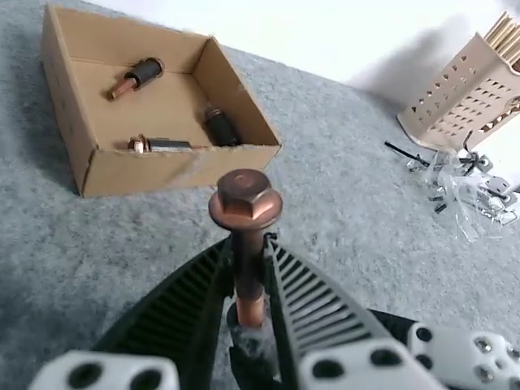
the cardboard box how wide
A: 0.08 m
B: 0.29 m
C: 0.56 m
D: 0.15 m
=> D
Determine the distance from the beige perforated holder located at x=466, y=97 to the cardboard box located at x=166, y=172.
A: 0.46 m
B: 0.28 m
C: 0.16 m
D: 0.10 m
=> A
